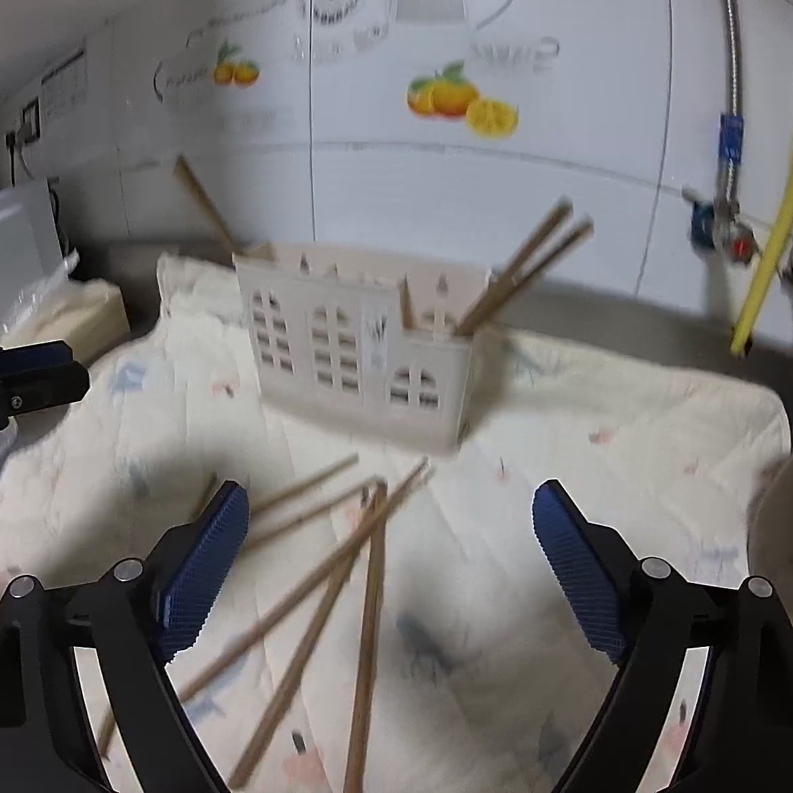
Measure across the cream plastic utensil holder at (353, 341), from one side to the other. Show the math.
Real size ≈ 14.6 cm
Opposite edges: (333, 425), (364, 250)
Size in pixels = √((364 − 333)² + (425 − 250)²) = 178 px
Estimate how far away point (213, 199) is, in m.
0.432
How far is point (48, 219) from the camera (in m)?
0.430
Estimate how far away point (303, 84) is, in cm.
32.7
